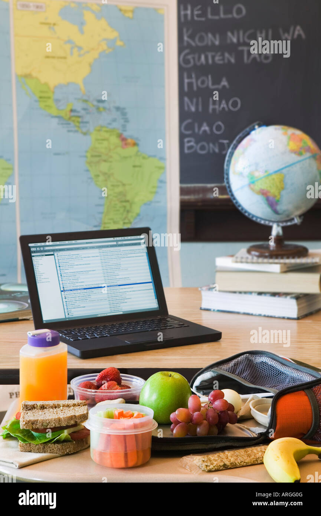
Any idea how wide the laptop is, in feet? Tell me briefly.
Something like 1 foot.

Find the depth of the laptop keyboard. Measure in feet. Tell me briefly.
Its depth is about 6 feet.

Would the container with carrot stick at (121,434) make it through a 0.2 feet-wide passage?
No.

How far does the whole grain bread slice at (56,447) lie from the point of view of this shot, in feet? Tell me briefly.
Around 4 feet.

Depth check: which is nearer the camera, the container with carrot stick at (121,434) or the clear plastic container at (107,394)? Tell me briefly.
The container with carrot stick, by the look of it.

